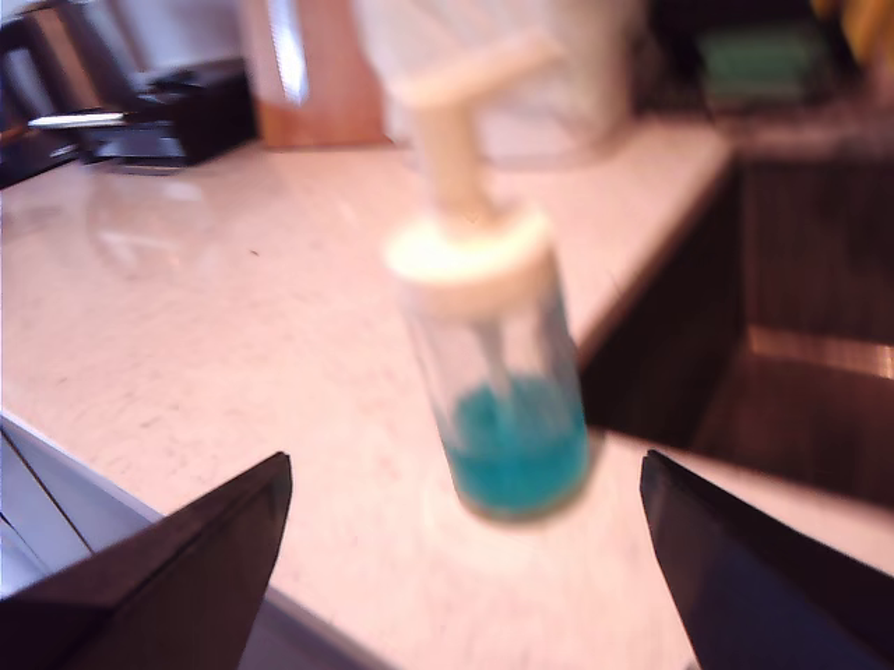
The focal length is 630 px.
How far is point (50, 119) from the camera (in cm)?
103.6
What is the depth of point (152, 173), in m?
0.959
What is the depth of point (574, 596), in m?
0.227
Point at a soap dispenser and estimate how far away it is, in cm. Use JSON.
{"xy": [472, 265], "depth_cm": 19.9}
